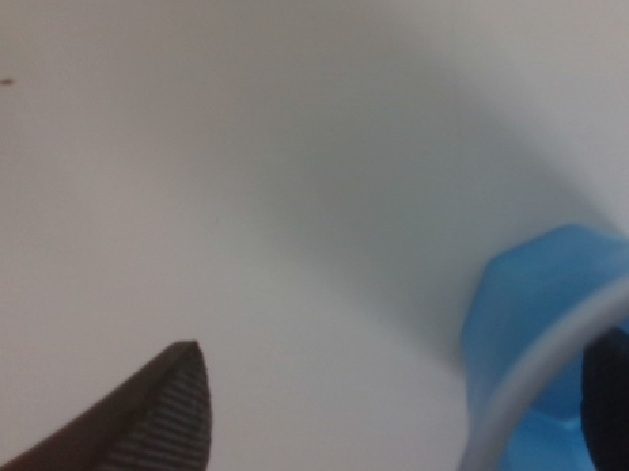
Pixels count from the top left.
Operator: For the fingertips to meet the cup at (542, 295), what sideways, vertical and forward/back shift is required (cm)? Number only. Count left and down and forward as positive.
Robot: (-3.3, -0.4, 2.5)
